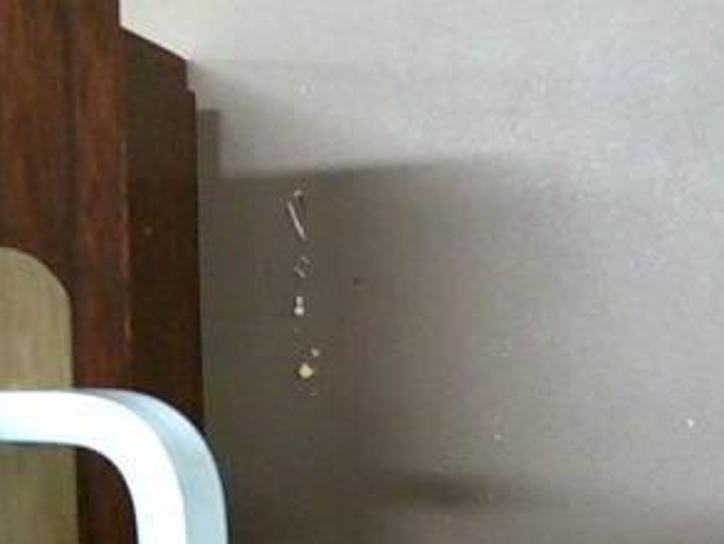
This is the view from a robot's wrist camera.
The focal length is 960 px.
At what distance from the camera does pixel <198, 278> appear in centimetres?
Pixel <198, 278> lies at roughly 30.4 centimetres from the camera.
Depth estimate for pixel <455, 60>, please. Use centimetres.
Pixel <455, 60> sits 27.8 centimetres from the camera.
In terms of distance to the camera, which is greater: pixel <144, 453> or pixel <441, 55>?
For pixel <144, 453> versus pixel <441, 55>, the deeper object is pixel <441, 55>.
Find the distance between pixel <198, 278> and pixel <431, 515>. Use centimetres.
Going straight from pixel <198, 278> to pixel <431, 515> covers 10.1 centimetres.
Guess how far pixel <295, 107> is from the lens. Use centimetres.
The range from the camera to pixel <295, 107> is 29.9 centimetres.
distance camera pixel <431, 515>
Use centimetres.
In this image, the depth of pixel <431, 515> is roughly 27.5 centimetres.
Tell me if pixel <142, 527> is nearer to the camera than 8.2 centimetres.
No.
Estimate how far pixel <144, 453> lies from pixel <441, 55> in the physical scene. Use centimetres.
The Euclidean distance from pixel <441, 55> to pixel <144, 453> measures 17.0 centimetres.
